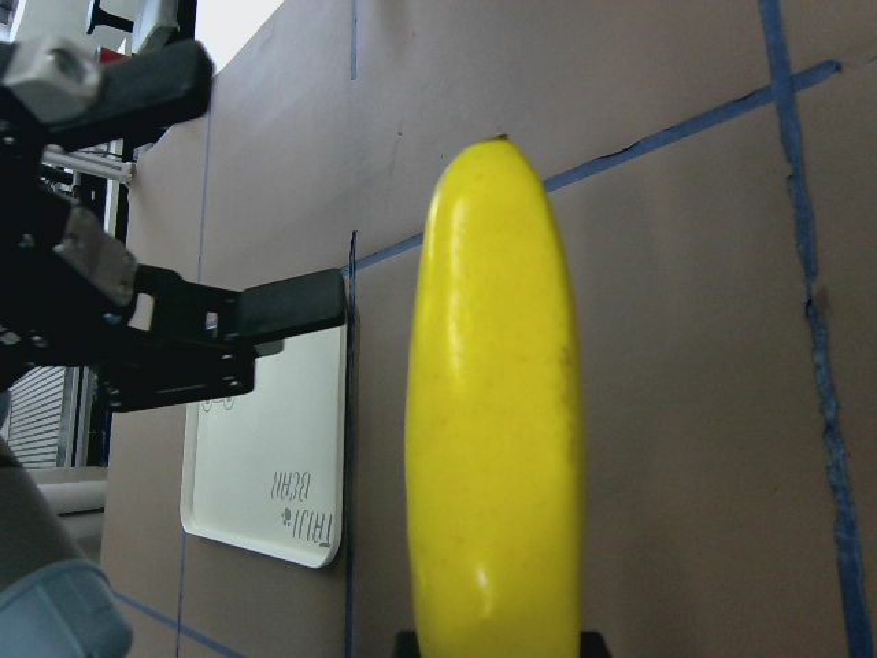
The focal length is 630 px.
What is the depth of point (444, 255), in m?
0.14
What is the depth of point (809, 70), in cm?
32.1
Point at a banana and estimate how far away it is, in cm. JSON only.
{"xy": [495, 431], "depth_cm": 12.3}
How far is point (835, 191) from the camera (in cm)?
30.5
